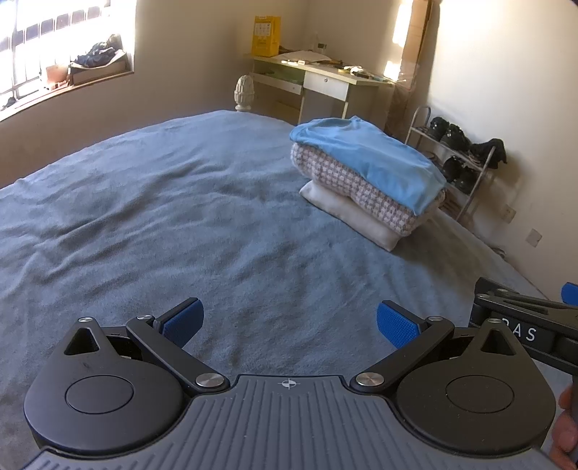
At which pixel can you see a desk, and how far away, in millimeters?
[325,79], 1169 millimeters

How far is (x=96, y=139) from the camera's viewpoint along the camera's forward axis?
116.8 cm

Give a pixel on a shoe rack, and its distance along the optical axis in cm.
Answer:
[459, 155], 107.1 cm

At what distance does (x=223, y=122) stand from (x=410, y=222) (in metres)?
0.728

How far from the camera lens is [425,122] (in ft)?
4.119

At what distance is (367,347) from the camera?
304mm

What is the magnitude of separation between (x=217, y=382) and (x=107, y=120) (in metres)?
1.653

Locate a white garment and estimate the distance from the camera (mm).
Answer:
(354, 220), 449 mm

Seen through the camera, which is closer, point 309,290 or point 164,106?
point 309,290

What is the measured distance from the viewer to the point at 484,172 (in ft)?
3.432

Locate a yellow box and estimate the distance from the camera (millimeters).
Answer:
[266,35], 1256 millimeters

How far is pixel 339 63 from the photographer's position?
1.368 meters

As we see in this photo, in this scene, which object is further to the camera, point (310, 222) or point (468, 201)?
point (468, 201)

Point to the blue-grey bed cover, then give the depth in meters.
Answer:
(162, 216), 0.476 meters

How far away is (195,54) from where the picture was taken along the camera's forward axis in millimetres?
1265

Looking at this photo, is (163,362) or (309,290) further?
(309,290)

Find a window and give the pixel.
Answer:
(54,54)

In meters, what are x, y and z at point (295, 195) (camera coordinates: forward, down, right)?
(0.521, -0.078, 0.008)

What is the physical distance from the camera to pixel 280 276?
37.5 cm

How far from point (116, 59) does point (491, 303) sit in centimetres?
181.9

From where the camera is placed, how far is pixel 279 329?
1.054 ft

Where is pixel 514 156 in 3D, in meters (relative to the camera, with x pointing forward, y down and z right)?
(1.001, -0.416, 1.182)

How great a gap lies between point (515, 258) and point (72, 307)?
191.1 cm
